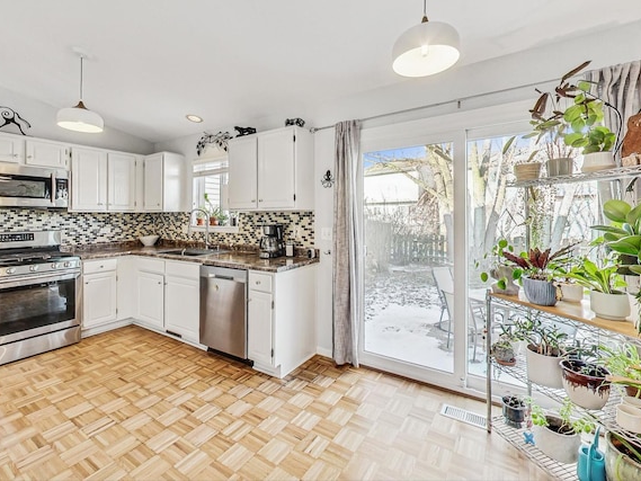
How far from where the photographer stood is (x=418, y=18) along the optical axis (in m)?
1.87

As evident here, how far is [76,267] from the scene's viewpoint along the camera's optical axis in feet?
10.8

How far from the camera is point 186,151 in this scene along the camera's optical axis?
4308 mm

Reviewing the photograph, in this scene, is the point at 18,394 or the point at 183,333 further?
the point at 183,333

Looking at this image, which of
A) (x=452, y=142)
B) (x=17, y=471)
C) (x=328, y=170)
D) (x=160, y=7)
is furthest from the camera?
(x=328, y=170)

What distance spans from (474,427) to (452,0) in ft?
8.28

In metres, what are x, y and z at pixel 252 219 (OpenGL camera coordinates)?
(-0.79, 0.25, -3.68)

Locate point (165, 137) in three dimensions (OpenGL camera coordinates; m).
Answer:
(-2.22, 1.46, -4.47)

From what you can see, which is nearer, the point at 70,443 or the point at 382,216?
the point at 70,443

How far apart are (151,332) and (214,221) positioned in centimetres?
152

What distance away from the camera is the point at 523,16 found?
1.81m

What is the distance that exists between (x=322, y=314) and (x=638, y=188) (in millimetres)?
2374

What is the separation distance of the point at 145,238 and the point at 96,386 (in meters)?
2.39

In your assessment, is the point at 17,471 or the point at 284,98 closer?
the point at 17,471

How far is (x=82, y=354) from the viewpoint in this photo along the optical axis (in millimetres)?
3094

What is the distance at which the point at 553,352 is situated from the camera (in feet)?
5.35

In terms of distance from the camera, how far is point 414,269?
271cm

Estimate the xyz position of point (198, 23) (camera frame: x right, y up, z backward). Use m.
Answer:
(-0.83, 1.47, -2.12)

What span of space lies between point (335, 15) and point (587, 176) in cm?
160

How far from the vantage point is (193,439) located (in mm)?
1928

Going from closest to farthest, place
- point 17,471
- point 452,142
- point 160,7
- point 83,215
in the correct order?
1. point 17,471
2. point 160,7
3. point 452,142
4. point 83,215

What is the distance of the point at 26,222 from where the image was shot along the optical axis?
11.5 feet

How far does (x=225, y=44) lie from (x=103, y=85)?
5.75 ft
